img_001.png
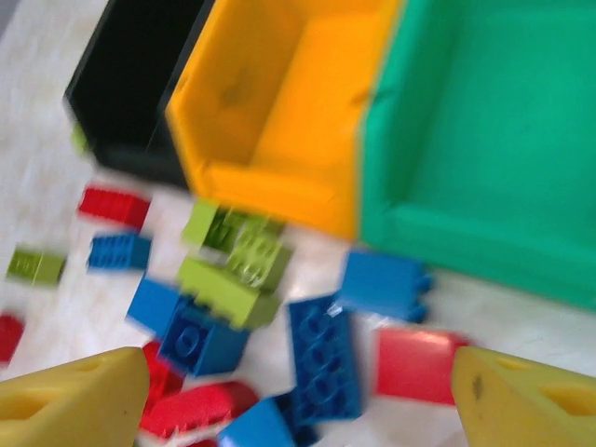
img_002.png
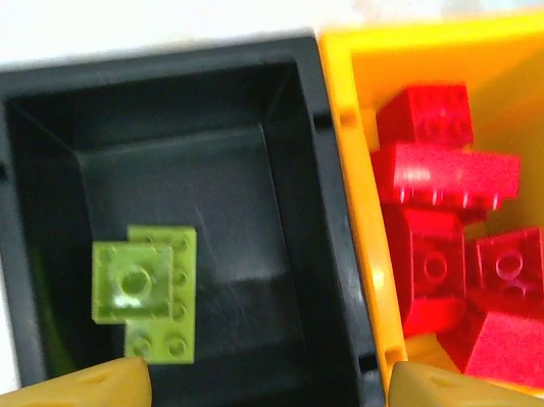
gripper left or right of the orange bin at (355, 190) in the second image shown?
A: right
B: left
B
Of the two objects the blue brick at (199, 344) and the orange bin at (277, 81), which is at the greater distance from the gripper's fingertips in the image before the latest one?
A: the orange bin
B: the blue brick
A
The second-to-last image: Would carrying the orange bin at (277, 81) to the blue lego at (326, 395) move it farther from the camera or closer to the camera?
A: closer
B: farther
A
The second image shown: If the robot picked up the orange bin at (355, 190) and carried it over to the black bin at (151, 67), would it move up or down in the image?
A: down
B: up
B
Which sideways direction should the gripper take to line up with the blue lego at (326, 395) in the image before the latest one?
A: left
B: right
B
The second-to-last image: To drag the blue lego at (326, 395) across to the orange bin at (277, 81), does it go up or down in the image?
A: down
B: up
B
